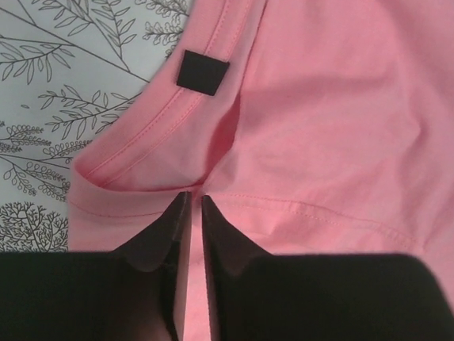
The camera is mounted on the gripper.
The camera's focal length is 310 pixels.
<question>If the photo is rotated 90 degrees clockwise, which ends up farther left: the small black tag @ [203, 74] or the collar?</question>
<answer>the collar</answer>
<question>If the robot grabbed at the view's centre and missed the collar, on which side of the collar did that attempt land, right or left?</question>
<answer>right</answer>
